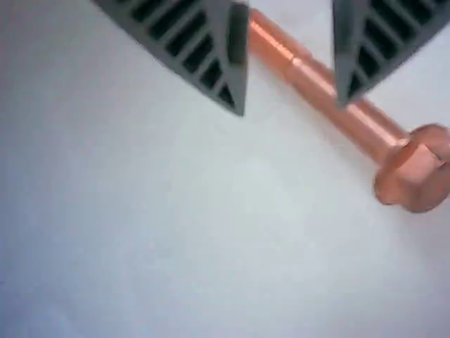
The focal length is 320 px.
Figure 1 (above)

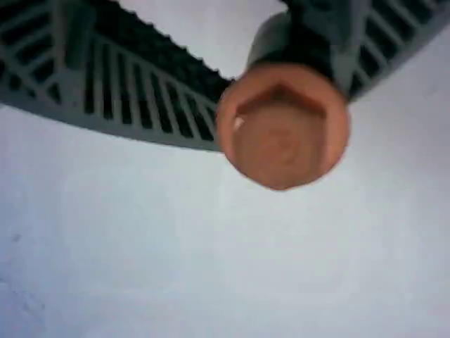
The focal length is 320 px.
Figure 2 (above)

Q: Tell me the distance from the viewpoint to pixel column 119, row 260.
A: The estimated depth of pixel column 119, row 260 from the camera is 225 millimeters.
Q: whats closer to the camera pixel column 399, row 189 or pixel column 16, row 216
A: Of pixel column 399, row 189 and pixel column 16, row 216, the shallower in depth is pixel column 16, row 216.
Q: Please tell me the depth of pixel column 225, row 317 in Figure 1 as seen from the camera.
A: As far as I can tell, pixel column 225, row 317 in Figure 1 is 207 millimeters from the camera.
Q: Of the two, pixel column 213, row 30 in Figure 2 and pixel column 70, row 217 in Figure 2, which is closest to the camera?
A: Between pixel column 70, row 217 in Figure 2 and pixel column 213, row 30 in Figure 2, the nearer to the camera turns out to be pixel column 70, row 217 in Figure 2.
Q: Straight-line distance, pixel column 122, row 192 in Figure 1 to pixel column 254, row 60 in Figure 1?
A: The segment joining pixel column 122, row 192 in Figure 1 and pixel column 254, row 60 in Figure 1 has a length of 107 millimeters.
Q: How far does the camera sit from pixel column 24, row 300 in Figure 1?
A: Seen from the camera, pixel column 24, row 300 in Figure 1 lies at a depth of 166 millimeters.
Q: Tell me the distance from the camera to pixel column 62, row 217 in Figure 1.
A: As far as I can tell, pixel column 62, row 217 in Figure 1 is 166 millimeters from the camera.
